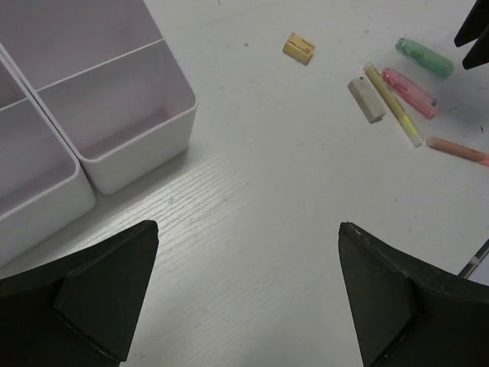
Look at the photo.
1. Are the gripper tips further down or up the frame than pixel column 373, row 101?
down
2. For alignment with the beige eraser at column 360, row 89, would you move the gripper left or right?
right
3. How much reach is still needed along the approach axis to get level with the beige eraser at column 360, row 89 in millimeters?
252
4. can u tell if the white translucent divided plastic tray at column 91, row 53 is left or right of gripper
left
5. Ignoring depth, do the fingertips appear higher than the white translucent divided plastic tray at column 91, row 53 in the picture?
no
